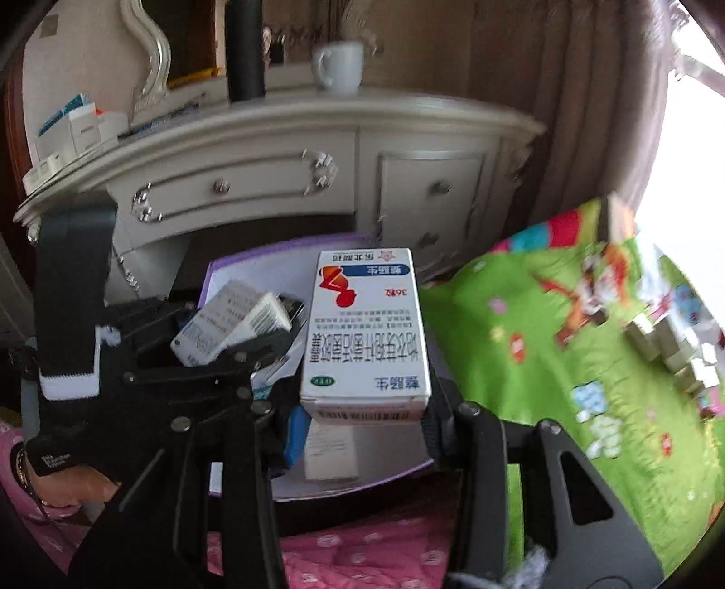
> Work out how far the cream dresser seen at column 280, row 172 is from the camera's viewpoint. (Unit: metres) A rough figure will do. Return JSON.
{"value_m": 0.41}
> How far off is the white mug seen at column 340, row 65 from whoever took this picture? (Unit: metres) A rough figure will do. Return JSON.
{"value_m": 0.34}
> From the cream dresser seen at column 280, row 172, how far is the white mug seen at column 340, row 65? (Unit: metres) A rough figure will do. Return JSON.
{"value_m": 0.21}
> is the green cartoon-print mat seen at column 567, row 340 behind the spot at pixel column 524, row 178 depth-wise
Return JSON.
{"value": false}
> Estimate the true distance between the green cartoon-print mat seen at column 567, row 340 and the spot at pixel column 317, row 364. (Unit: metres) A rough figure will do. Return JSON.
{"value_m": 0.32}
> depth of the spot at pixel column 566, row 311
(Unit: metres) A rough figure will do. Return JSON.
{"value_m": 0.29}
> checking depth order, the spot at pixel column 441, row 188 or the spot at pixel column 317, row 364 nearer the camera? Return JSON.
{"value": "spot at pixel column 317, row 364"}
